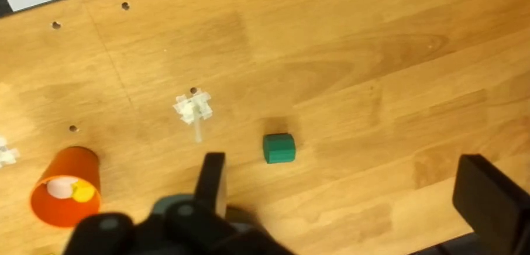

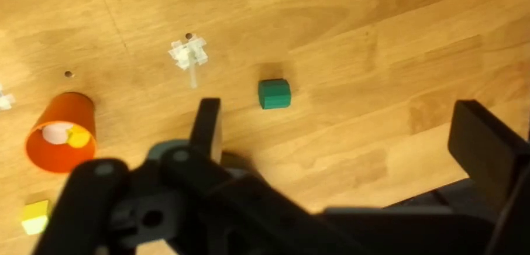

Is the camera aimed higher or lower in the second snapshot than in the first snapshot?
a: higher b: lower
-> b
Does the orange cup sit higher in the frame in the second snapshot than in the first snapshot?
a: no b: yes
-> b
